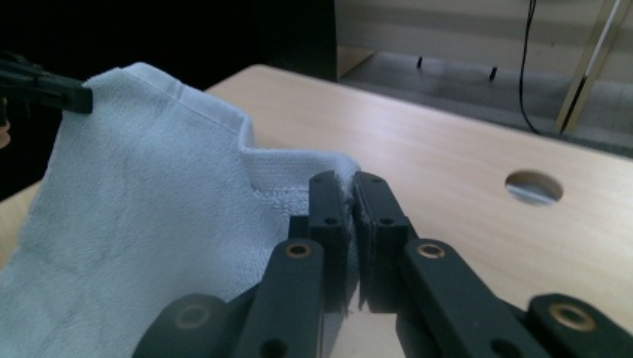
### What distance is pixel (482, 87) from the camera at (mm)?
1647 mm

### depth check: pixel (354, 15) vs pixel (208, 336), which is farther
Pixel (354, 15)

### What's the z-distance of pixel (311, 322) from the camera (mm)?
51 mm

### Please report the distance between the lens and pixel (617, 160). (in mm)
328 mm

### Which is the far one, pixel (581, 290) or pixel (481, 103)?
Pixel (481, 103)

